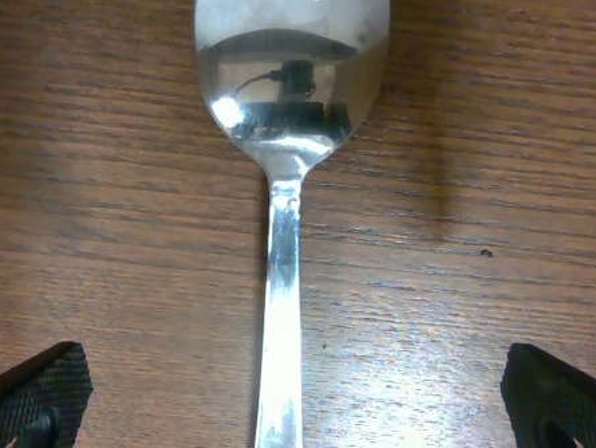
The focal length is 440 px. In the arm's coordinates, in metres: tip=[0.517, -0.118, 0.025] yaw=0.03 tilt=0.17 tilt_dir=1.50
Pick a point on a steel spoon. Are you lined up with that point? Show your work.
Steel spoon: pixel (284, 220)
Spot straight below the gripper: (289, 304)
Gap right in the image ≈ -0.001 m
Gap up in the image ≈ 0.025 m
Image right, in the arm's axes = (cos(yaw), sin(yaw)) = (cos(0.03), sin(0.03)) = (1.000, 0.030)
Image up, in the arm's axes = (-sin(yaw), cos(yaw)) = (-0.030, 1.000)
Move = gap right · image right + gap up · image up = -0.001 · (1.000, 0.030) + 0.025 · (-0.030, 1.000) = (-0.002, 0.025) m
Target = tip + move = (0.517, -0.118) + (-0.002, 0.025) = (0.515, -0.093) m
Distance to move = √((-0.002)² + 0.025²) = 0.025 m
Lined up (within 0.02 m)? 0.025 ≥ 0.02, so no
